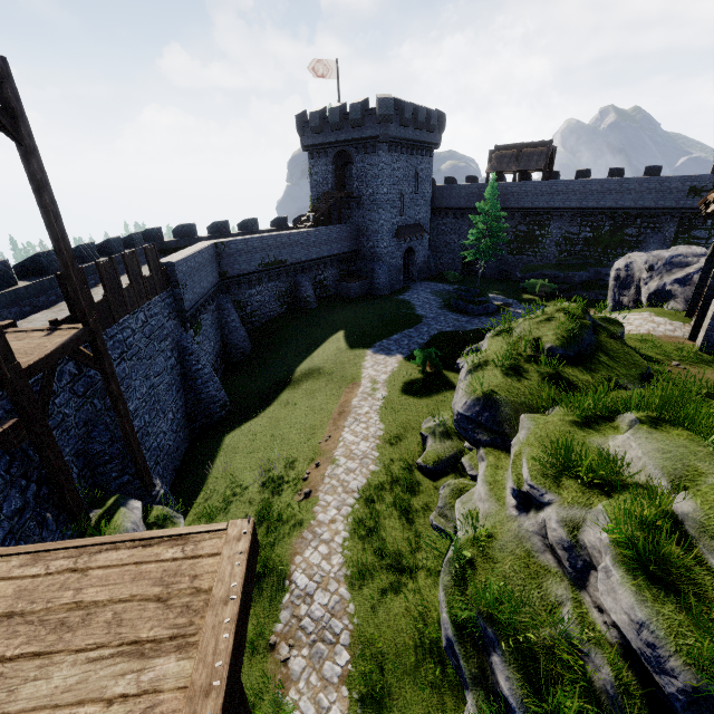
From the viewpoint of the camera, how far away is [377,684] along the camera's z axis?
7652 millimetres

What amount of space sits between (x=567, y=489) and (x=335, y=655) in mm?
6505

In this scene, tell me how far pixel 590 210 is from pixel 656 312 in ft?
80.3

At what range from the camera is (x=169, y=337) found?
1772 centimetres

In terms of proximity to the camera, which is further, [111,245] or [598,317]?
[111,245]

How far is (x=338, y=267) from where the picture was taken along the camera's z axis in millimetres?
36812

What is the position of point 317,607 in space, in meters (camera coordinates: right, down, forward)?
(-1.01, 6.37, 9.09)

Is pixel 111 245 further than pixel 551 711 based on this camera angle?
Yes

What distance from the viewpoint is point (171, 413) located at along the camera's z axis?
682 inches

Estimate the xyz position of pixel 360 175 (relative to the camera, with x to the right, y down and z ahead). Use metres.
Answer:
(0.38, -17.69, 34.84)

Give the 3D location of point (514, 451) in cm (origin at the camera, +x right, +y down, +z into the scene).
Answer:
(341, 204, 772)

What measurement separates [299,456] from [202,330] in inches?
471

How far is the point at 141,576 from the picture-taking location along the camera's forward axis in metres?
3.95

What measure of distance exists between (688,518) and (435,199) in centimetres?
4586

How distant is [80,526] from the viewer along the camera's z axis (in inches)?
350

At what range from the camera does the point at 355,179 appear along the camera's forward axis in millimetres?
35125

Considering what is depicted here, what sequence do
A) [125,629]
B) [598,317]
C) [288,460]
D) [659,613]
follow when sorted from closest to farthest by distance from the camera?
1. [125,629]
2. [659,613]
3. [598,317]
4. [288,460]

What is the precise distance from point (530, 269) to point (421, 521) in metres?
33.1

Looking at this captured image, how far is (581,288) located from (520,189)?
13310 millimetres

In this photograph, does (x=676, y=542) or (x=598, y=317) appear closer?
(x=676, y=542)

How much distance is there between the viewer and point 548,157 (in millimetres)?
36969

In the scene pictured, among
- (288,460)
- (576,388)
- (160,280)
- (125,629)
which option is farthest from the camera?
(160,280)

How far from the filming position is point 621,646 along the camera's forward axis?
187 inches
